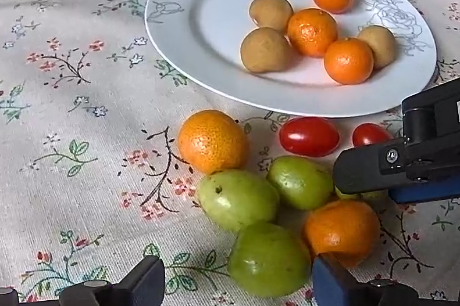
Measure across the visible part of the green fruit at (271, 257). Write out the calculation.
Actual size ~ 2.9 cm
Opposite edges: (259, 296), (282, 227)
Size in pixels = sqrt((282 - 259)**2 + (296 - 227)**2) = 73 px
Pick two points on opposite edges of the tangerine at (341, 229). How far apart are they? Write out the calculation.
Actual size ~ 3.1 cm
Opposite edges: (306, 217), (376, 242)
Size in pixels = sqrt((376 - 306)**2 + (242 - 217)**2) = 74 px
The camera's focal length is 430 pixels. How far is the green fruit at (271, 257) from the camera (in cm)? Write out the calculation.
Distance = focal length * actual size / size in pixels = 430 * 2.9 / 73 = 17.1 cm
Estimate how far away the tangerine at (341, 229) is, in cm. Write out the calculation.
Distance = focal length * actual size / size in pixels = 430 * 3.1 / 74 = 18.0 cm
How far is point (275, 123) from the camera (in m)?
0.238
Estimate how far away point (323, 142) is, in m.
0.218
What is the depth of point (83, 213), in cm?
19.5
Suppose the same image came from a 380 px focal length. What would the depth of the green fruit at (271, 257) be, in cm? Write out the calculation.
Distance = focal length * actual size / size in pixels = 380 * 2.9 / 73 = 15.1 cm
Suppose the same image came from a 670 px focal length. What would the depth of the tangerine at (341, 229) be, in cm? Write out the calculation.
Distance = focal length * actual size / size in pixels = 670 * 3.1 / 74 = 28.1 cm
